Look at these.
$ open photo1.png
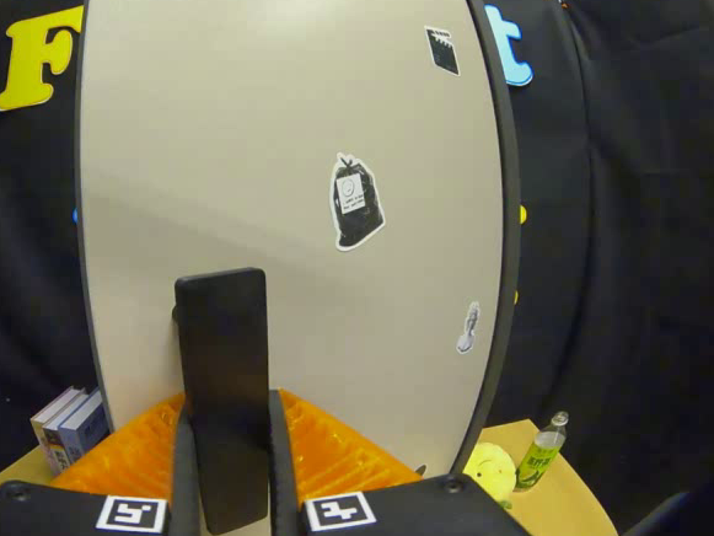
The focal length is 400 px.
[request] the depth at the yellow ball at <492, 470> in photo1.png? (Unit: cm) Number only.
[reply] 61.1
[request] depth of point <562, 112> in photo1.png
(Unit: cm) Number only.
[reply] 99.1
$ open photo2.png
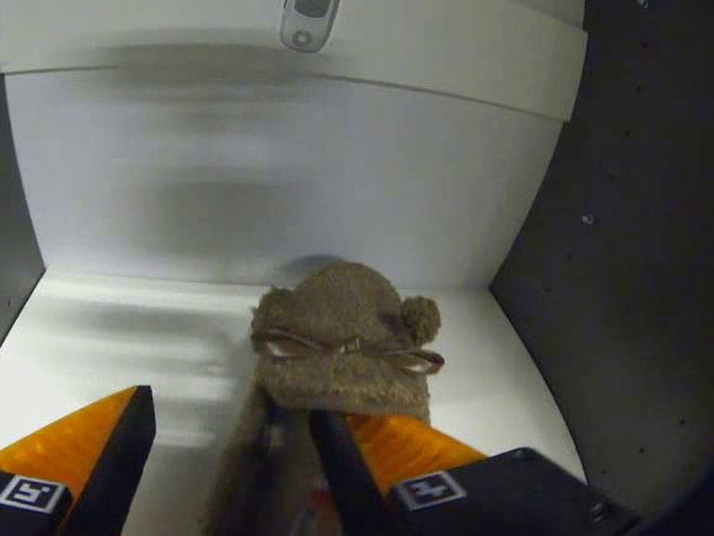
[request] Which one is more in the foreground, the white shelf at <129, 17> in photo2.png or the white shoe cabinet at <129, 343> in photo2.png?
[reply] white shelf
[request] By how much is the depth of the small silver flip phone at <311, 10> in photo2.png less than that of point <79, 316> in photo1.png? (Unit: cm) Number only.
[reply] 61.7
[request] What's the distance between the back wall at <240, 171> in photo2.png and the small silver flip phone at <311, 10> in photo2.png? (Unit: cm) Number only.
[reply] 10.6
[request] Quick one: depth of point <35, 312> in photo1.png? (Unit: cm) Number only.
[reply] 73.6
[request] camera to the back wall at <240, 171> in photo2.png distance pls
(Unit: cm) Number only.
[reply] 20.5
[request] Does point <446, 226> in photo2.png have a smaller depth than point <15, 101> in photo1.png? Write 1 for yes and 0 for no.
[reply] 1
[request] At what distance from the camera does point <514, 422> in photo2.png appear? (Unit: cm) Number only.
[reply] 20.8
